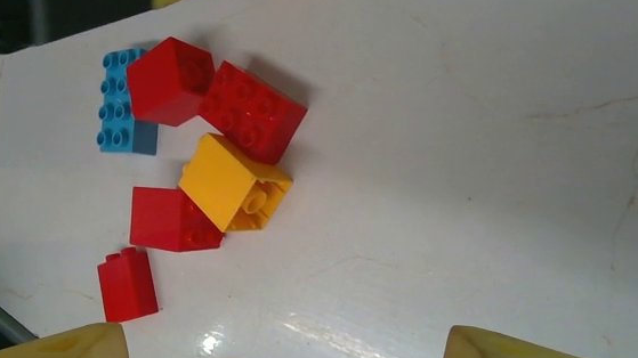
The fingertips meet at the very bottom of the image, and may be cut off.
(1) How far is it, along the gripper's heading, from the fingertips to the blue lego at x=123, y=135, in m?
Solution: approx. 0.181 meters
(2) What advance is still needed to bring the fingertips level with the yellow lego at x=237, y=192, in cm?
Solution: approx. 11.2 centimeters
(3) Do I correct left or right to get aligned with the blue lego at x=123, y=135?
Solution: left
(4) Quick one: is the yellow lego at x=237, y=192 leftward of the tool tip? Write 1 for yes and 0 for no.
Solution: 1
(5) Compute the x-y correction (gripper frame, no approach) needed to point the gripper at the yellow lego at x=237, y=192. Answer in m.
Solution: 0.021 meters left; 0.021 meters down
